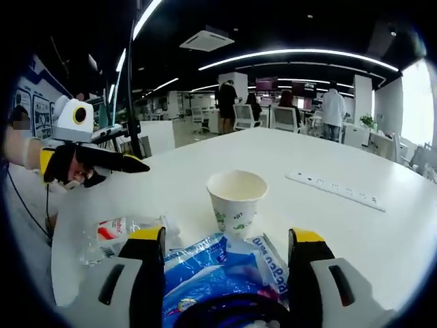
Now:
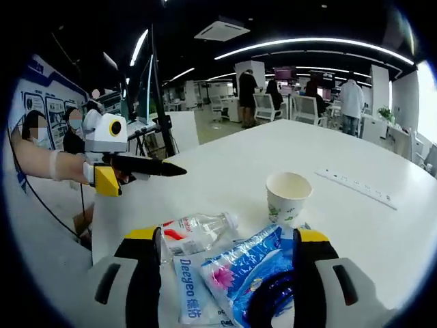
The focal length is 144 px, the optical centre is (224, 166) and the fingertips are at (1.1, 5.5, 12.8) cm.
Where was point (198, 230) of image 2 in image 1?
[127, 231]
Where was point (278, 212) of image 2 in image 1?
[223, 218]
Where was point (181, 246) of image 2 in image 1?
[111, 247]
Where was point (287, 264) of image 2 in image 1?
[231, 285]
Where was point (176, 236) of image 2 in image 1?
[107, 235]
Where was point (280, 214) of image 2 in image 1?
[227, 221]
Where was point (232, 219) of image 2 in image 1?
[170, 223]
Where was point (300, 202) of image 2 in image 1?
[251, 205]
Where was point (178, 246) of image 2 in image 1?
[108, 247]
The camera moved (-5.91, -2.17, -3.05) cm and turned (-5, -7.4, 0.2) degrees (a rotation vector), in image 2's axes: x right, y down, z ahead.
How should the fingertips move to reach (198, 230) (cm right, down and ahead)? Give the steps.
Same point in image 1: (127, 231)
Lens distortion: too large to triangulate
Depth by eye ≈ 17.9 cm
Right of the camera ≈ -3.6 cm
Down from the camera ≈ 8.7 cm
From the fingertips = (right, down, depth) − fingertips = (-3.6, 8.7, 17.9) − (1.1, 5.5, 12.8) = (-4.7, 3.2, 5.1) cm
Between the fingers? no
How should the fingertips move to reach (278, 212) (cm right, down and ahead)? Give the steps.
Same point in image 1: (223, 218)
Lens distortion: too large to triangulate
Depth by eye ≈ 19.5 cm
Right of the camera ≈ 8.0 cm
Down from the camera ≈ 6.8 cm
From the fingertips = (right, down, depth) − fingertips = (8.0, 6.8, 19.5) − (1.1, 5.5, 12.8) = (6.9, 1.3, 6.7) cm
Between the fingers? no
